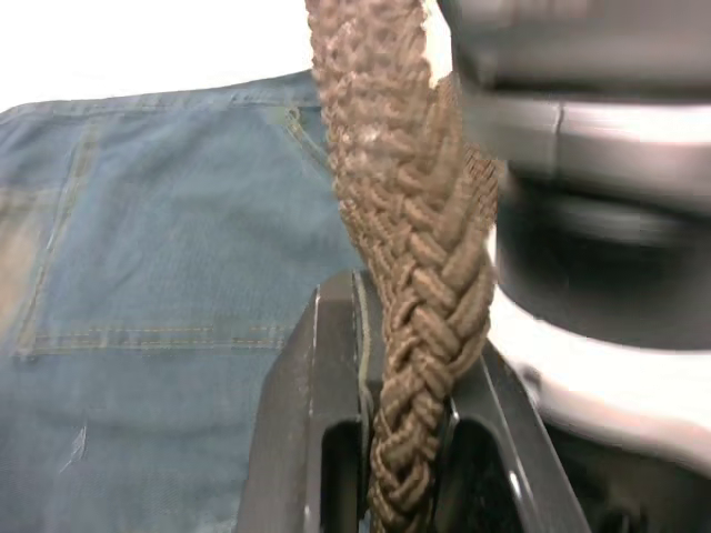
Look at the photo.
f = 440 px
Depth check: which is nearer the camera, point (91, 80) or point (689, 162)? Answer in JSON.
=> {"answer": "point (689, 162)"}
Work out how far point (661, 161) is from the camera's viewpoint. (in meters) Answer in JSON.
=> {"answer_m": 0.076}
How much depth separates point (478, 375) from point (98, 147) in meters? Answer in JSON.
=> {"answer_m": 0.209}
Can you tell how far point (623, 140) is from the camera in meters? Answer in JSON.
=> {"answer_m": 0.078}
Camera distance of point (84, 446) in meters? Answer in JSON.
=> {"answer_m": 0.193}
